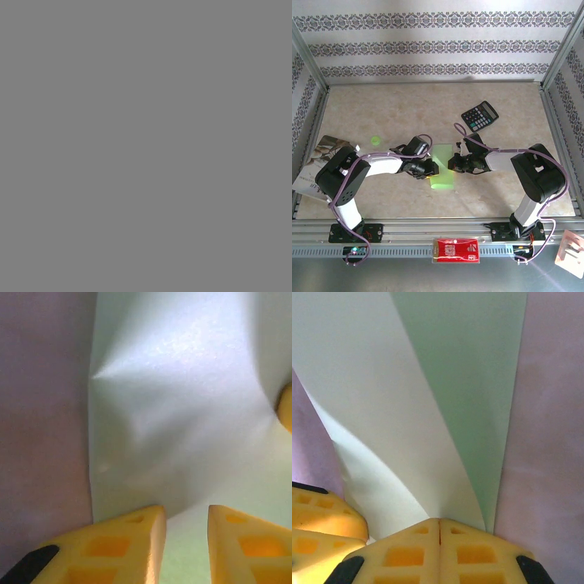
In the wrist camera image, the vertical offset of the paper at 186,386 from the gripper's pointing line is 1.8 in up.
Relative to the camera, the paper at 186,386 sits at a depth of 3.2 in.
